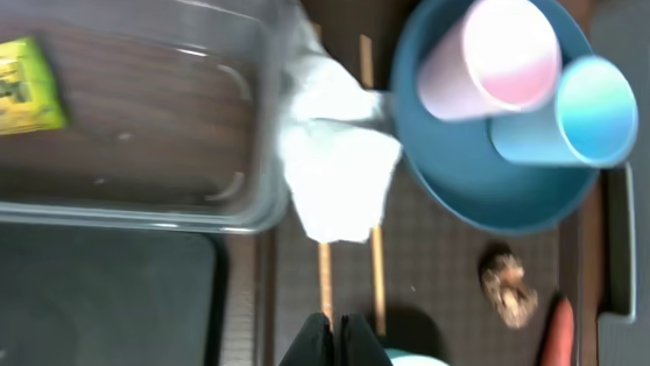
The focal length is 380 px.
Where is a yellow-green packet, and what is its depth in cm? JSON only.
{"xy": [9, 86], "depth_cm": 22.7}
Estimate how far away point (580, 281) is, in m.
0.37
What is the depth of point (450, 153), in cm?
32.7
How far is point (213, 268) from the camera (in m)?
0.27
